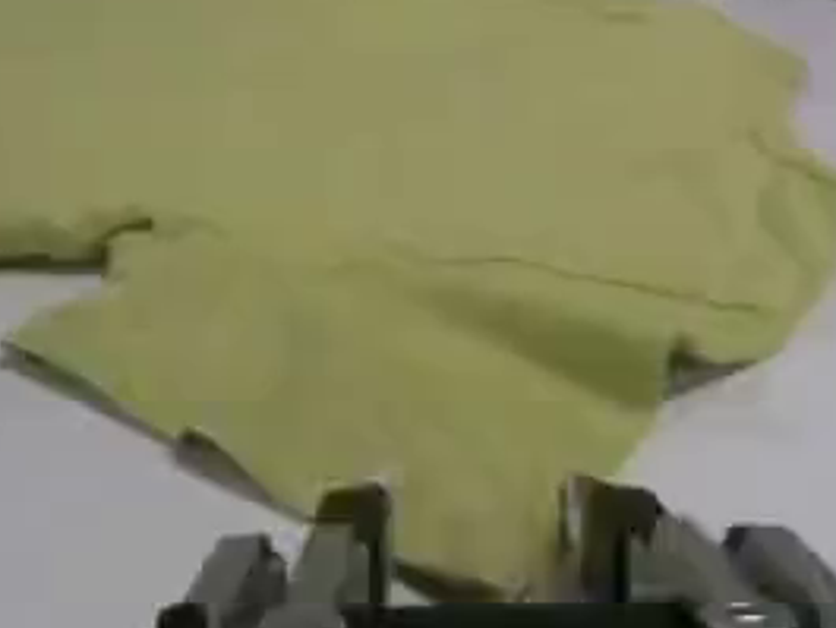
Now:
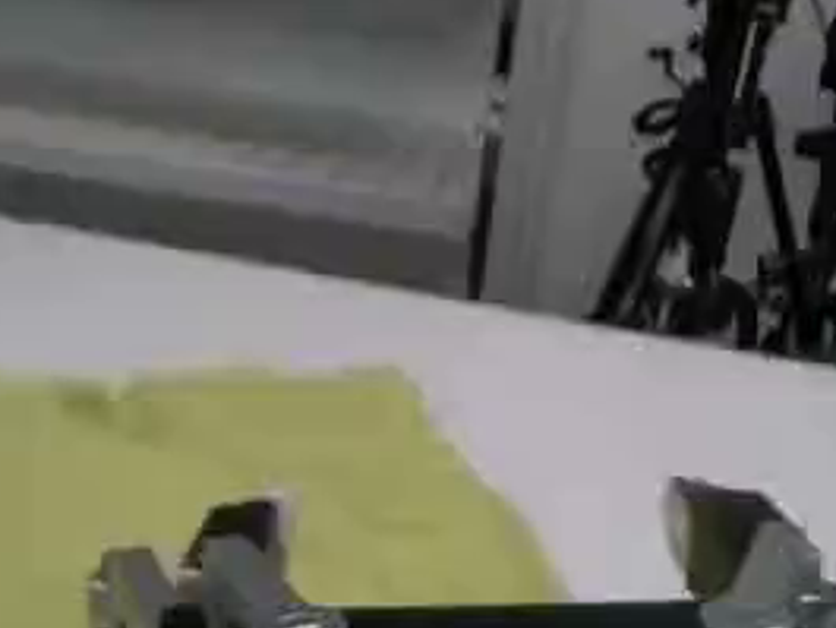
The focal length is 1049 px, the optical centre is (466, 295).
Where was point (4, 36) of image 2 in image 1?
out of view
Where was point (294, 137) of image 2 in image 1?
out of view
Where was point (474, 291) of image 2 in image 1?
hidden
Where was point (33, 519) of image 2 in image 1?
[244, 129]
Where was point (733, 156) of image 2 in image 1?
out of view
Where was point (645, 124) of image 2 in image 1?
out of view
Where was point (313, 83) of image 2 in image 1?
out of view
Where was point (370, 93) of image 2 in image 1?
out of view
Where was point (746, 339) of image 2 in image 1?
out of view
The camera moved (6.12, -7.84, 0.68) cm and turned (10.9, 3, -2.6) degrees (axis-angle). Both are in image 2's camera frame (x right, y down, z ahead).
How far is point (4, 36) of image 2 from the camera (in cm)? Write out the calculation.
Same point in image 1: out of view, so can't triangulate
Depth by eye ≈ 156.8 cm
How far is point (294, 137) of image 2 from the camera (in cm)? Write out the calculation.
Same point in image 1: out of view, so can't triangulate
Depth by eye ≈ 137.3 cm
